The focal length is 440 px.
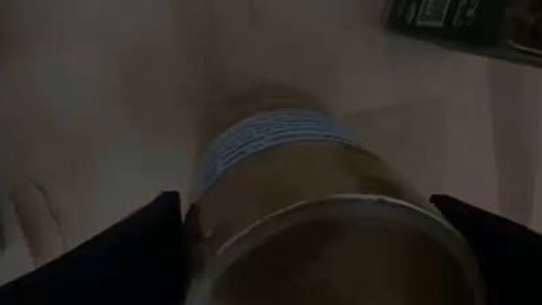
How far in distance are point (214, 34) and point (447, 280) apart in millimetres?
122

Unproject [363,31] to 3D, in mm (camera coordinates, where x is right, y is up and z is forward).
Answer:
(37, 49, 174)

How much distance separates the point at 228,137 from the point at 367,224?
0.05m

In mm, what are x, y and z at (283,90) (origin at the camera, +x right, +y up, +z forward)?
(5, 25, 177)

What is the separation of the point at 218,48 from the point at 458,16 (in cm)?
8.8

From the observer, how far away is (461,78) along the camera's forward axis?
18.7cm

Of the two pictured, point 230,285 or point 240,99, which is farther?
point 240,99

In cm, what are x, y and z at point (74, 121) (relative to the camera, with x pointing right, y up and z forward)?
(-7.7, 1.2, 16.9)

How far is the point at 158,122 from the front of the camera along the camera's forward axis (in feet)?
0.57

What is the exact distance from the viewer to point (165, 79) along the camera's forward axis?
169mm

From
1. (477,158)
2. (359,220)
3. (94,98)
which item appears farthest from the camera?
(477,158)

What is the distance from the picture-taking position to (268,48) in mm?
171

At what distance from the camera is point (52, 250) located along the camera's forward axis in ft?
0.61

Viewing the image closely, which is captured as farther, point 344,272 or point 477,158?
point 477,158

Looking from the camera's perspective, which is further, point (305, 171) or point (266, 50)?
point (266, 50)

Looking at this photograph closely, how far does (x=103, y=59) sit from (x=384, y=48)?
11.1 centimetres

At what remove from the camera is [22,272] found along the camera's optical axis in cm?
18.7

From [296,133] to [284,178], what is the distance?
2.2 centimetres

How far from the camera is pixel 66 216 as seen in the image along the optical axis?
0.18m

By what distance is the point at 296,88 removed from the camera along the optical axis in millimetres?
178

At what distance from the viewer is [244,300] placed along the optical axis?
3.10 inches

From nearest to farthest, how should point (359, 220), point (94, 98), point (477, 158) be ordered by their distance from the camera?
point (359, 220) → point (94, 98) → point (477, 158)

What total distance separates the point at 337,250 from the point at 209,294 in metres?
0.02
